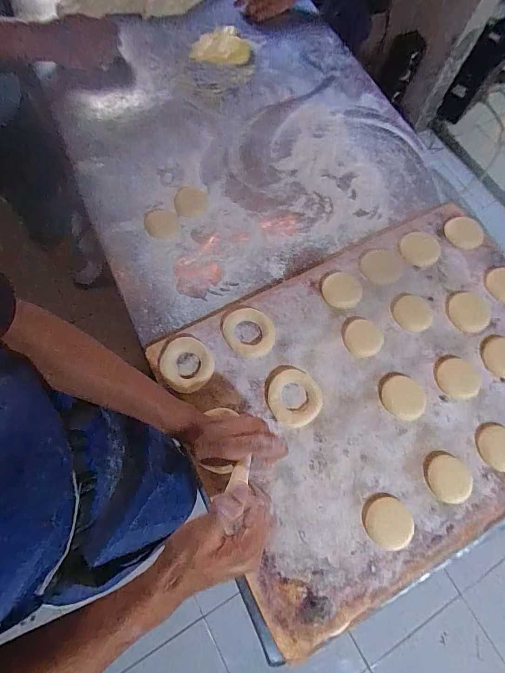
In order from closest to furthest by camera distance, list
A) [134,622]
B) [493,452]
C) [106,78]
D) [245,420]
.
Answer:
[134,622] → [245,420] → [493,452] → [106,78]

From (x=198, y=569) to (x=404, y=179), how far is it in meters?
0.718

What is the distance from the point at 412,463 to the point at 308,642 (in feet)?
0.814

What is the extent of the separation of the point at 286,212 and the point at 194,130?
10.43 inches

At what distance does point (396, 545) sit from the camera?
1.460ft

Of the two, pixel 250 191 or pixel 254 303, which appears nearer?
pixel 254 303

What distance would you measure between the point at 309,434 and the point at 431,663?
4.067 ft

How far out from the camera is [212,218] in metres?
0.625

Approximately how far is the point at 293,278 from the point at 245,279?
80 millimetres

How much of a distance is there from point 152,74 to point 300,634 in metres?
1.033

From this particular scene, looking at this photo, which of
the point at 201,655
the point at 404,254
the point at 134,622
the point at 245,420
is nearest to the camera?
the point at 134,622

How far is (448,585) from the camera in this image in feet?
4.018

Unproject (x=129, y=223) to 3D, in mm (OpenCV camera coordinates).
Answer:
(-217, -201, 614)

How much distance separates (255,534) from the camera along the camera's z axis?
1.055ft

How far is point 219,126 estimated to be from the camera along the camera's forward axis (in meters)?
0.702

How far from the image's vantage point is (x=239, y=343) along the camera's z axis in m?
0.529

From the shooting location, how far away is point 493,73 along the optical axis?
6.289ft

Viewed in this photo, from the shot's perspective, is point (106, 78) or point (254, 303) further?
point (106, 78)

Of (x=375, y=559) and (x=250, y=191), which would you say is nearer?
(x=375, y=559)

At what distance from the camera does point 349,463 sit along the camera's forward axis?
18.95 inches

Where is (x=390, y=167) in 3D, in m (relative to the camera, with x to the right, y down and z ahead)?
(0.270, -0.334, 0.688)

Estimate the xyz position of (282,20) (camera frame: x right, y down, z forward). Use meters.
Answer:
(0.071, -0.762, 0.834)

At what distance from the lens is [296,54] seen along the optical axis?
0.782 m
